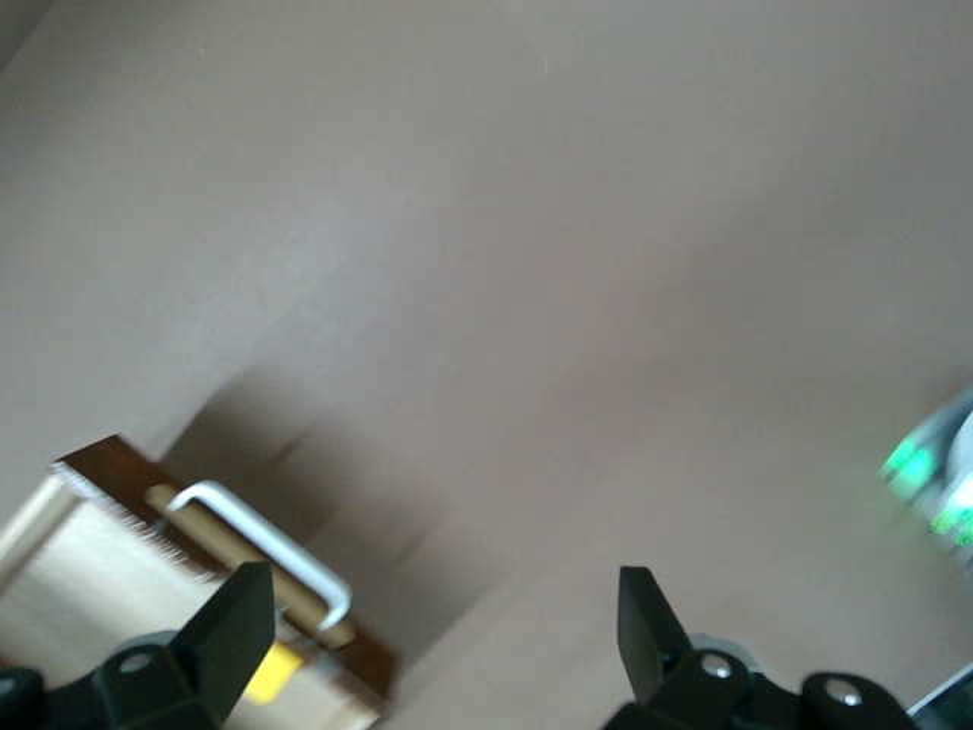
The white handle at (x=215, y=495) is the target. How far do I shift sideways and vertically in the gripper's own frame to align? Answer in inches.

Left: 8.5 in / down: 3.3 in

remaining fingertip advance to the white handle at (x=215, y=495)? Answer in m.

About 0.317 m

